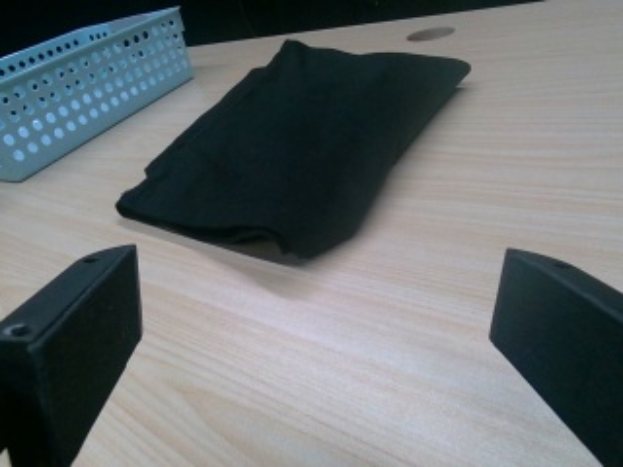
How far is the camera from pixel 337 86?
30.5 cm

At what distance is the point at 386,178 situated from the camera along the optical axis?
0.247m

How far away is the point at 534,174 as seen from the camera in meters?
0.222

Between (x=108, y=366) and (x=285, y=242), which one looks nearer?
(x=108, y=366)

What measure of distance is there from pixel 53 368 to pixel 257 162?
0.213m

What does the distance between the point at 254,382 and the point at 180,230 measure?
12.4 cm

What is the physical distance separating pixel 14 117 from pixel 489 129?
0.389 m

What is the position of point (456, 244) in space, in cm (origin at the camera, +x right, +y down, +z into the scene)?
(6.3, 0.5, 19.1)

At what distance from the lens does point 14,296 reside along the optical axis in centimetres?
22.5

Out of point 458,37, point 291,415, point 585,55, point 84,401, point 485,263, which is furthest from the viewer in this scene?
point 458,37

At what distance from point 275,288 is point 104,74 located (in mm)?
369

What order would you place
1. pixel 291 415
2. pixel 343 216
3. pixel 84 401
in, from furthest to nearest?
1. pixel 343 216
2. pixel 291 415
3. pixel 84 401

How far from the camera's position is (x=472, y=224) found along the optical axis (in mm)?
199

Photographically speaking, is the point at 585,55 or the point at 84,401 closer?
the point at 84,401

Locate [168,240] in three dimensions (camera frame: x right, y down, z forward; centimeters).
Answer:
(-8.4, 0.4, 24.2)

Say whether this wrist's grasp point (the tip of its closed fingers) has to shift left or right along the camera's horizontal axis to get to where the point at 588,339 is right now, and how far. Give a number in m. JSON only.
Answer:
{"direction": "right", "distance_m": 0.047}

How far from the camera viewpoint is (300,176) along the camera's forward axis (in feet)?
0.768

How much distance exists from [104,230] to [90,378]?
8.71 inches

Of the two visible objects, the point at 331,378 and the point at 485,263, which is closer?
the point at 331,378

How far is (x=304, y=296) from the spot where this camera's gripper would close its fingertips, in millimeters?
73

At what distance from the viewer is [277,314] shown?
177mm

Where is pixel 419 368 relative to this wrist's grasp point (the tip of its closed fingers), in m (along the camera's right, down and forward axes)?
(0.037, 0.039, 0.032)

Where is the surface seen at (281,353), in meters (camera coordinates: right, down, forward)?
(-0.012, 0.045, 0.160)

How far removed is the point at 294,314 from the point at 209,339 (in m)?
0.037

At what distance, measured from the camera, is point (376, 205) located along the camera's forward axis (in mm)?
227

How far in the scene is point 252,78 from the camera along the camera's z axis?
389 mm

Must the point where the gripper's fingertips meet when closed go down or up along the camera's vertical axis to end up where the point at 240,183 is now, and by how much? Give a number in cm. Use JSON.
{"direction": "up", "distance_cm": 3.6}
